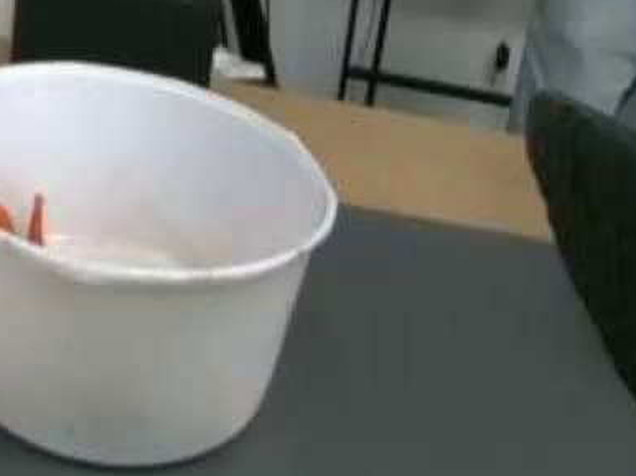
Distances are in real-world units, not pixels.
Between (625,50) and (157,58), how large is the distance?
1.233 metres

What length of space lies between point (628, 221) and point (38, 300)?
0.284 meters

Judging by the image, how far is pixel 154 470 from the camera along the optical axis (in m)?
0.402

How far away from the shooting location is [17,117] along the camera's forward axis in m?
0.486

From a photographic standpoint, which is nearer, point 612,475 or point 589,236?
point 589,236

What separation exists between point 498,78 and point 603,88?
1436mm

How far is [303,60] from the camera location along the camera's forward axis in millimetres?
3002

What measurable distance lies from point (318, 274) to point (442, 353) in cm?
9.6

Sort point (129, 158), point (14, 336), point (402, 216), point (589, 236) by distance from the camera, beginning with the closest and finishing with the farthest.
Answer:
1. point (589, 236)
2. point (14, 336)
3. point (129, 158)
4. point (402, 216)

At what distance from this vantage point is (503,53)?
314.1cm

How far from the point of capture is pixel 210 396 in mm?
395

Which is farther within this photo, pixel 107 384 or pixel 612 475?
pixel 612 475

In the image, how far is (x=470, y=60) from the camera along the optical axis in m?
3.120

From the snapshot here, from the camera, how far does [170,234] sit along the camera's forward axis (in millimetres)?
539

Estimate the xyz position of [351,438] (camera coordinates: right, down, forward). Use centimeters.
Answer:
(1.5, 8.1, 46.1)

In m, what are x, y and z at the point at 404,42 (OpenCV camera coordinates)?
(0.308, -0.556, 3.059)

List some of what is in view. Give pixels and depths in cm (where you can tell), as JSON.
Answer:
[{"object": "white round bowl", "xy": [124, 264]}, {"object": "black tissue box", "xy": [112, 12], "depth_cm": 74.4}]

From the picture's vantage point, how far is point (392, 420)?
48.3 centimetres
